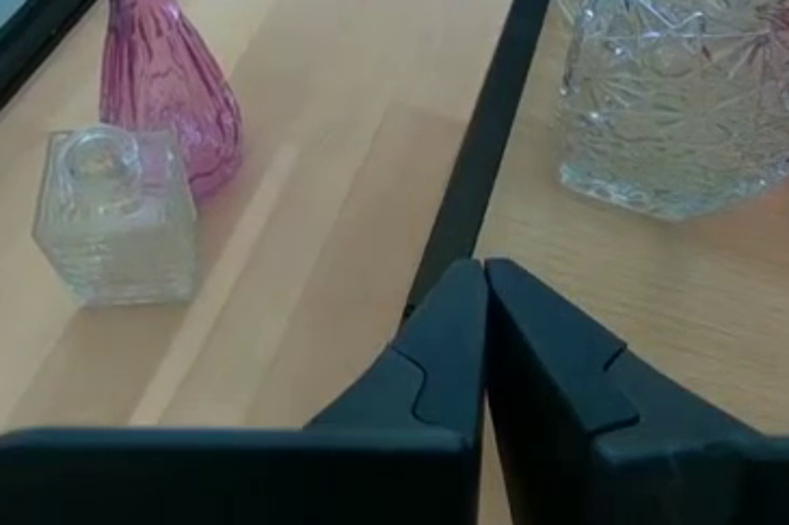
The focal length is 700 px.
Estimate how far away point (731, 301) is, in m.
0.202
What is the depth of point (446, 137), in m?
0.406
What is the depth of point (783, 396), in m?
0.187
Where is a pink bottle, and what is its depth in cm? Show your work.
Pixel: (158, 61)
Endpoints: (99, 74), (200, 36)
Apparent size = sqrt((200 - 99)^2 + (74 - 36)^2) = 108 px
True size ≈ 4.7 cm
Depth = focal length * true size / apparent size = 700 * 4.7 / 108 = 30.5 cm
